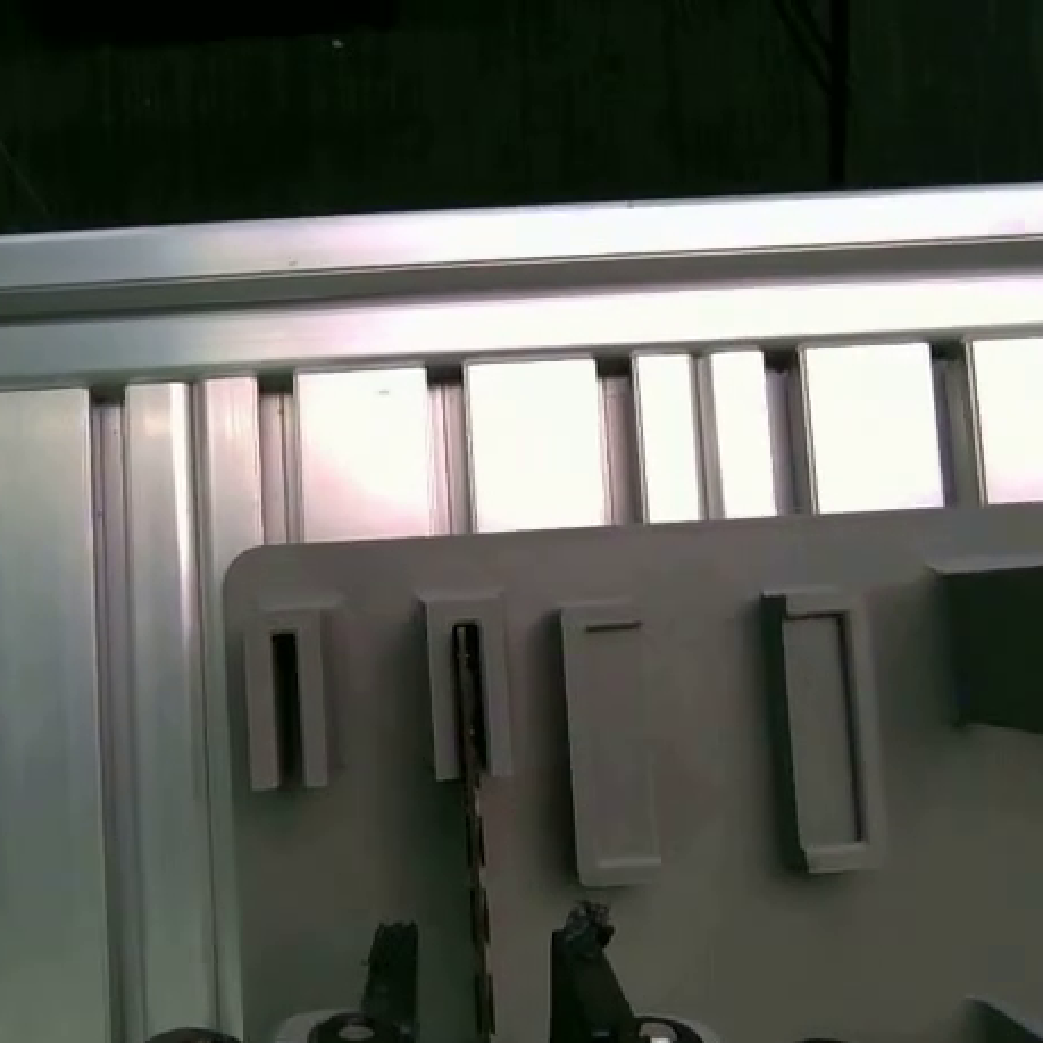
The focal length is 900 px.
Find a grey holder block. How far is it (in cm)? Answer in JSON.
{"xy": [819, 630], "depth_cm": 19.0}
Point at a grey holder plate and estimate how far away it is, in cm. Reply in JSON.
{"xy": [748, 762], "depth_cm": 19.7}
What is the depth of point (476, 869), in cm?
18.7
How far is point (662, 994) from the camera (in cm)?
19.5
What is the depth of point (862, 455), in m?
0.207
